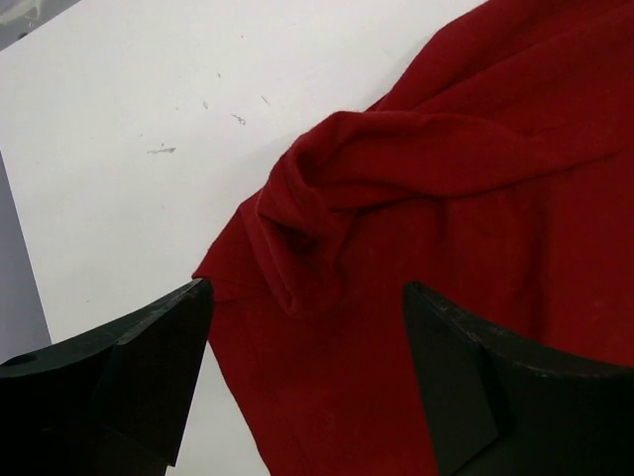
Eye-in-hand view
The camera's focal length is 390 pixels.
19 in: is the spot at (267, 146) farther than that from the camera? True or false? False.
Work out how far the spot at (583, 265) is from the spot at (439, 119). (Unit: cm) 10.1 cm.
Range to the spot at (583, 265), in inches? 7.4 in.
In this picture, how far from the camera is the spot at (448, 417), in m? 0.096 m.
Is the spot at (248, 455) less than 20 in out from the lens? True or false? True.
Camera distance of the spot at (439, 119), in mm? 175 mm.
